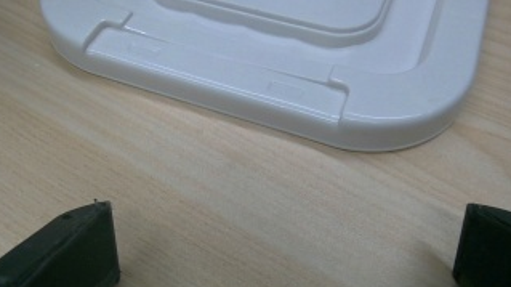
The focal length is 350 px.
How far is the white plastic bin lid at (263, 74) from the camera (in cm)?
12.2
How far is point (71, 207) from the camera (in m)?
0.10
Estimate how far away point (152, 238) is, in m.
0.10
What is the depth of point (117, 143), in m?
0.12
